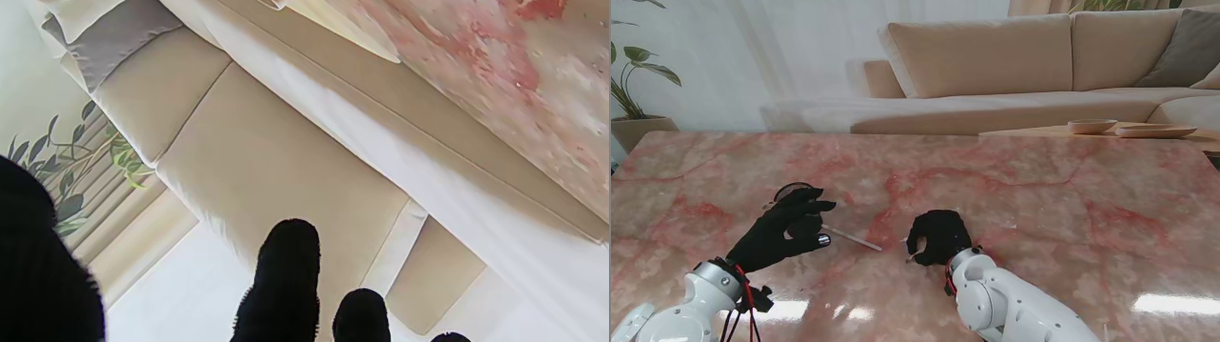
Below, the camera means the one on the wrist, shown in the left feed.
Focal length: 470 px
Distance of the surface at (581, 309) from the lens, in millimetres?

It's 475mm away.

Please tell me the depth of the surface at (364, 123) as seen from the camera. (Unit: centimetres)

The camera is 64.3cm from the surface at (364, 123).

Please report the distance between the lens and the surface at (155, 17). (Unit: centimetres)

Its depth is about 88.9cm.

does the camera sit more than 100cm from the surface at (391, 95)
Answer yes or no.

no

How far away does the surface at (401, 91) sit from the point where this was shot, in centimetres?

Roughly 65.1cm.

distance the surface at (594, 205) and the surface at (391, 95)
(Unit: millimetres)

About 294mm apart.

